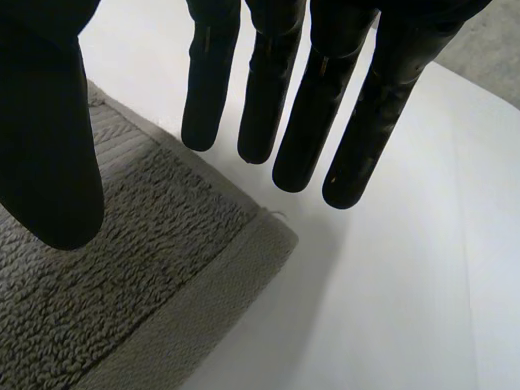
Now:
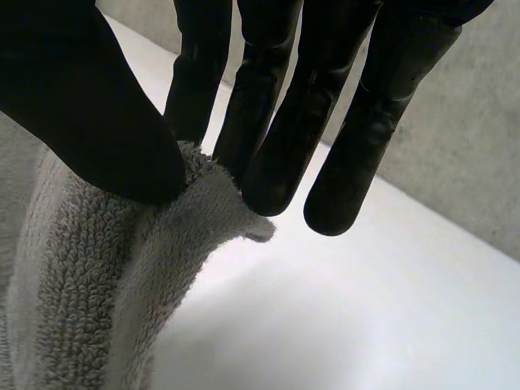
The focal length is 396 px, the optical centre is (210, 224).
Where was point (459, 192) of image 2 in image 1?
out of view
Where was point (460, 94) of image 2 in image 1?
out of view
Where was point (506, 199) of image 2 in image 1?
out of view
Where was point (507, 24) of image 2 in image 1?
out of view
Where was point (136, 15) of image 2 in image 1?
out of view
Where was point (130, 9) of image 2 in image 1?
out of view
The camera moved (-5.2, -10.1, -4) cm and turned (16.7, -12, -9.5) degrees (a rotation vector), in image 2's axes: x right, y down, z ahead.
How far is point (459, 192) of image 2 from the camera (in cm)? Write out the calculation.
In image 1: out of view, so can't triangulate
Estimated depth: about 57.2 cm
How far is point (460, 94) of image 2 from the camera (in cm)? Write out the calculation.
In image 1: out of view, so can't triangulate
Estimated depth: about 53.8 cm
